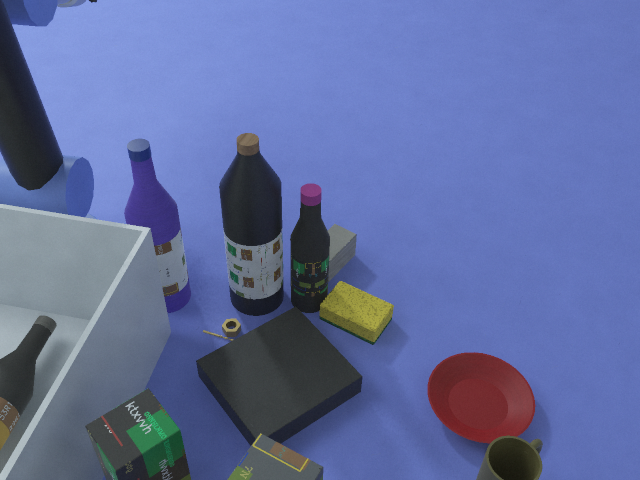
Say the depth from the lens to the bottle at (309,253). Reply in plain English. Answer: The camera depth at the bottle at (309,253) is 101.5 centimetres.
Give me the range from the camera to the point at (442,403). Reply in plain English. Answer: The point at (442,403) has a depth from the camera of 97.9 centimetres.
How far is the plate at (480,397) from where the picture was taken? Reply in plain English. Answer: The image puts the plate at (480,397) at a depth of 99.4 centimetres.
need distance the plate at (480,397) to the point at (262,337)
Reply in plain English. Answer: The direct distance between the plate at (480,397) and the point at (262,337) works out to 32.9 centimetres.
